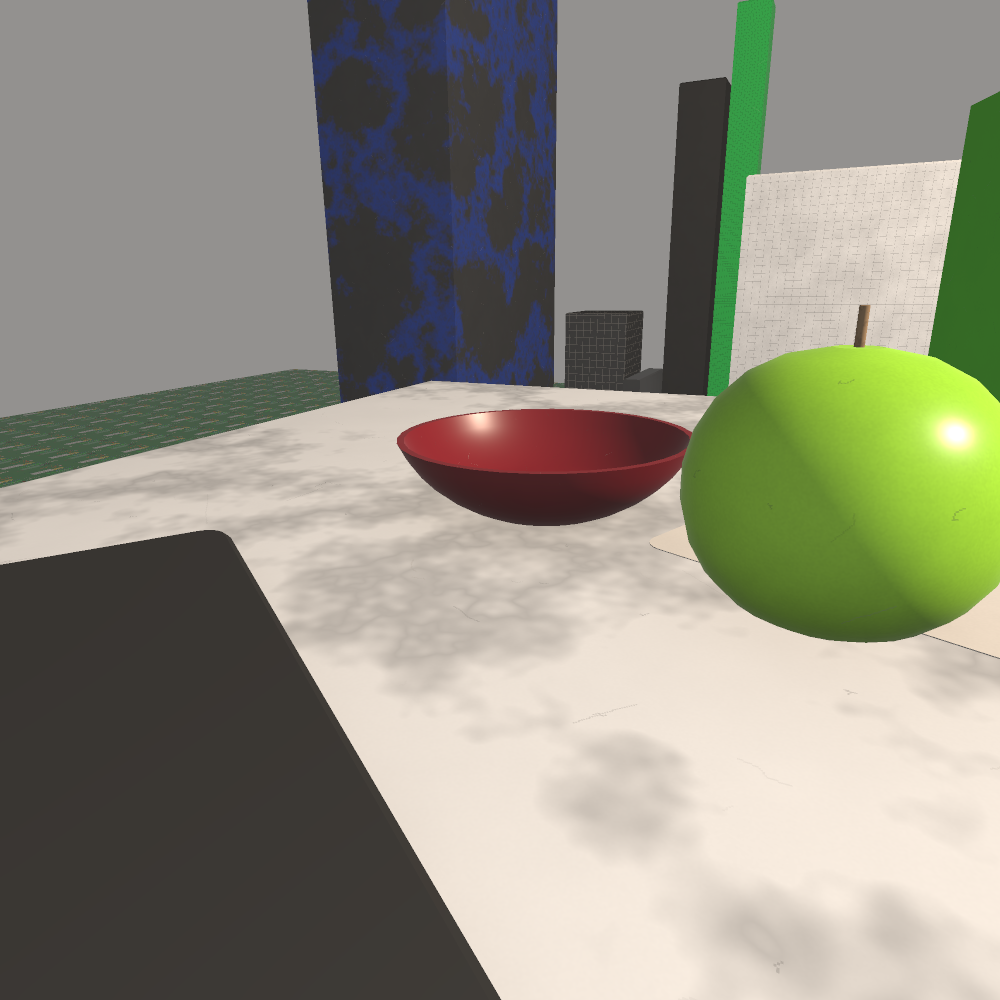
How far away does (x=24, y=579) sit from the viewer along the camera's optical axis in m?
0.202

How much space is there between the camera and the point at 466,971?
0.280 ft

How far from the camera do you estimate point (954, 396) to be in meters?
0.152

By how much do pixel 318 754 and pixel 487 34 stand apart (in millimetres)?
1705

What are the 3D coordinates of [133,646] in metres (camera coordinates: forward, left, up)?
(0.164, 0.087, -0.035)

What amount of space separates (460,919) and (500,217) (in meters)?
1.690

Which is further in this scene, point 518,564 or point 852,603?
point 518,564

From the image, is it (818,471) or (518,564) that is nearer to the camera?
(818,471)

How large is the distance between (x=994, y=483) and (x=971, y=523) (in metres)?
0.011

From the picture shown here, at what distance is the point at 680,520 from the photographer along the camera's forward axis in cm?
28.0

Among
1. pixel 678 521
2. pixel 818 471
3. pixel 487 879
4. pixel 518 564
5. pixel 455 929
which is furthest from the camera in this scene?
pixel 678 521

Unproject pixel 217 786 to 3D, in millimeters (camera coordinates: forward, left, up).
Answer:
(118, 48, -49)

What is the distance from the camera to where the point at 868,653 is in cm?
17.9

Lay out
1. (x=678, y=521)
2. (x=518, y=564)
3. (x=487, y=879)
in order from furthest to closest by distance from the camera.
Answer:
(x=678, y=521) > (x=518, y=564) > (x=487, y=879)

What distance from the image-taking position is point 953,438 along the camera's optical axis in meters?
0.146

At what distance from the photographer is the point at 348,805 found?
0.113m

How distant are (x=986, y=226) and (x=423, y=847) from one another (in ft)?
1.146

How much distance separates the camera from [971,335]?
317mm

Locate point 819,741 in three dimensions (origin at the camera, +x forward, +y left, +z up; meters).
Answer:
(0.146, -0.068, -0.051)

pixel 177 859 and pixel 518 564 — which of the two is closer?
pixel 177 859

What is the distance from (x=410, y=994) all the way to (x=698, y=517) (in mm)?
126

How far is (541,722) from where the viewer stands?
0.502 feet

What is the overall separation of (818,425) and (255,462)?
308 millimetres
